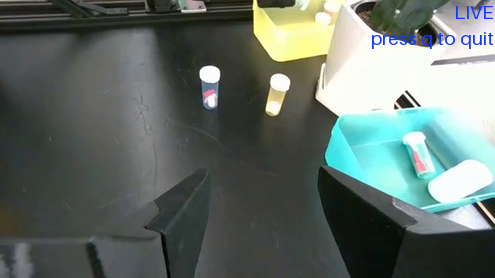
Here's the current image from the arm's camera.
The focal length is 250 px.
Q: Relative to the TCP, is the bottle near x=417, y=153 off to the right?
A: yes
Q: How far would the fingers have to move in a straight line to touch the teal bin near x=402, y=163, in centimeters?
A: roughly 31.6 cm
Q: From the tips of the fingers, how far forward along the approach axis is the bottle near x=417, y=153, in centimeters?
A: roughly 21.6 cm
